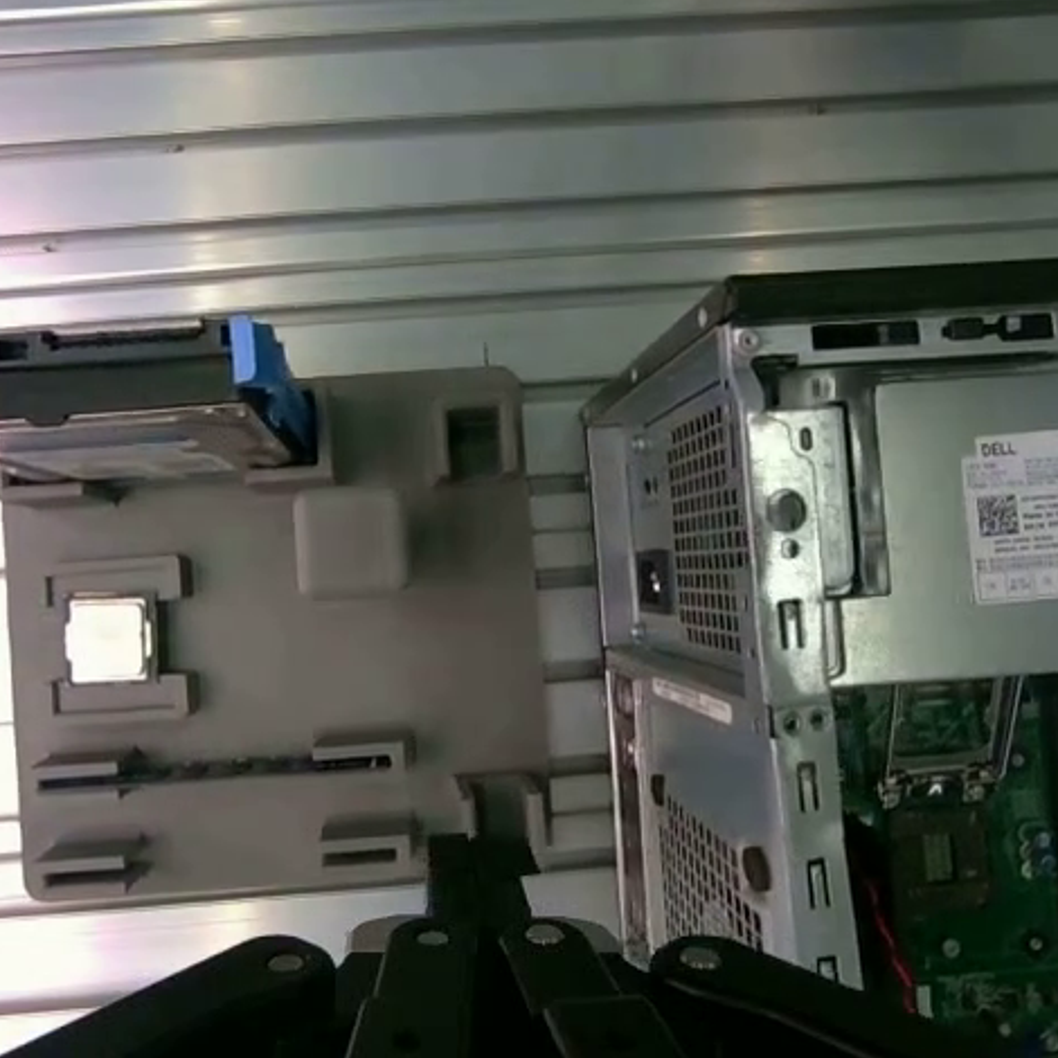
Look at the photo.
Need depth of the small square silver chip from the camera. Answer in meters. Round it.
The camera is 0.35 metres from the small square silver chip.
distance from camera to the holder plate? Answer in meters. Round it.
It's 0.37 metres away.
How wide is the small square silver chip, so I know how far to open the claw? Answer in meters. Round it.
Looks like 0.04 metres.
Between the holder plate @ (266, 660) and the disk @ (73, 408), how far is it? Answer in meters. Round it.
approx 0.17 metres
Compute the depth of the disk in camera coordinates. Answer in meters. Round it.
Around 0.22 metres.
